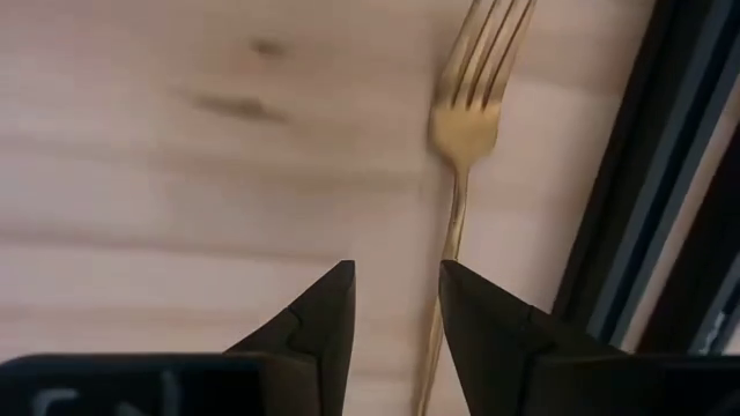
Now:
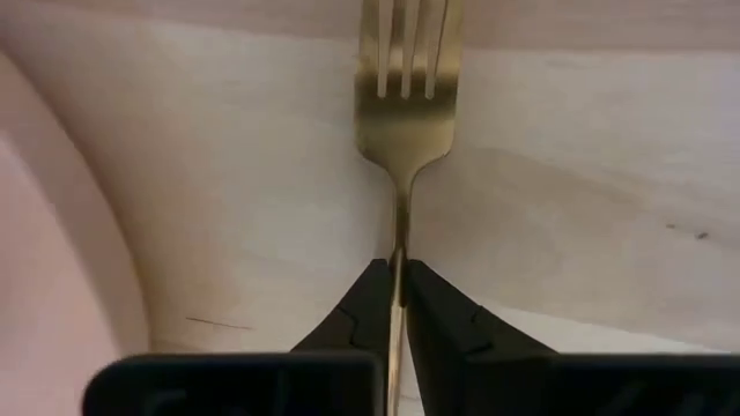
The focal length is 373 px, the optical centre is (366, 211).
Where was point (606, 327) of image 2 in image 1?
out of view
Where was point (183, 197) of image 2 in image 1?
out of view
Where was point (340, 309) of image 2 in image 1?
on the gripper
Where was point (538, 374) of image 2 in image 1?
on the gripper
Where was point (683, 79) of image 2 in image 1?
out of view
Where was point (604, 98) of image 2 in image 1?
out of view
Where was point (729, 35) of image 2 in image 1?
out of view
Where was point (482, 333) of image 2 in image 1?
on the gripper
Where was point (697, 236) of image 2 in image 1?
out of view
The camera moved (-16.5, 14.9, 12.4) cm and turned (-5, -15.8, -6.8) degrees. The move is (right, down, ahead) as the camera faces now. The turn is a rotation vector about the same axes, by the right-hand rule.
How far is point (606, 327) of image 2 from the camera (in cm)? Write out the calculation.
Match in image 1: out of view, so can't triangulate
Estimated depth ≈ 11.5 cm
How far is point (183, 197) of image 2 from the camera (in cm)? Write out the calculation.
Match in image 1: out of view, so can't triangulate
Estimated depth ≈ 11.7 cm
